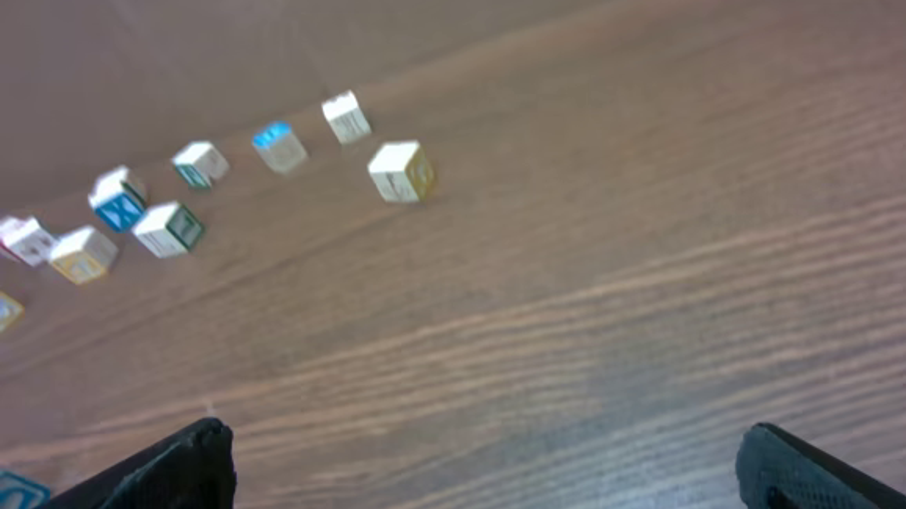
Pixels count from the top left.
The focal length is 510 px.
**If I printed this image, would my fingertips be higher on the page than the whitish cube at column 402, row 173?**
No.

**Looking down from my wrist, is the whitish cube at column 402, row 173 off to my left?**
yes

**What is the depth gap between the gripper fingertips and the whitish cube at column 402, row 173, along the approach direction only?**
It's 258 mm.

